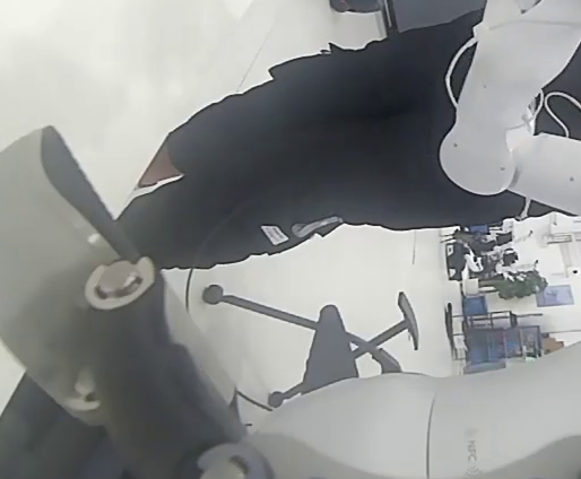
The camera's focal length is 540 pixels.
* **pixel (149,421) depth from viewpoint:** 7.7 centimeters
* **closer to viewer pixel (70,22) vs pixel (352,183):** pixel (70,22)
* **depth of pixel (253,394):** 216.2 centimeters
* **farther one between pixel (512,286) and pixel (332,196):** pixel (512,286)
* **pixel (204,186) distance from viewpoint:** 110.3 centimeters
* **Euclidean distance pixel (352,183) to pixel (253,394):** 138.7 centimeters
